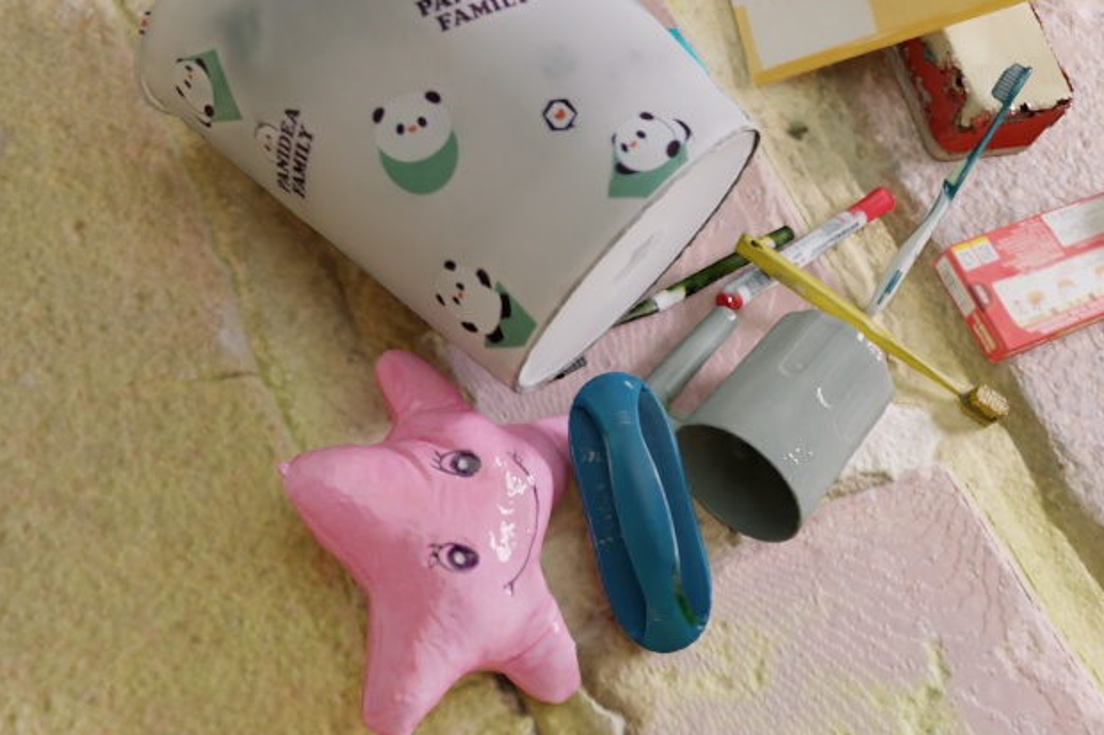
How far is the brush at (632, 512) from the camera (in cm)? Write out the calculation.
Edges: (605, 373), (674, 652)
Physical span parallel to the image plane ≈ 14.6 cm
Apparent span = √((674 - 605)² + (652 - 373)²) = 287 px
Focal length ≈ 1630 px
Distance from the camera = focal length · physical span / apparent span = 1630 · 14.6 / 287 = 82.9 cm
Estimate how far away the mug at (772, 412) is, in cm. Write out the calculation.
Edges: (866, 337), (712, 515)
Physical span parallel to the image plane ≈ 13.0 cm
Apparent span = √((866 - 712)² + (515 - 337)²) = 235 px
Distance from the camera = focal length · physical span / apparent span = 1630 · 13.0 / 235 = 90.2 cm
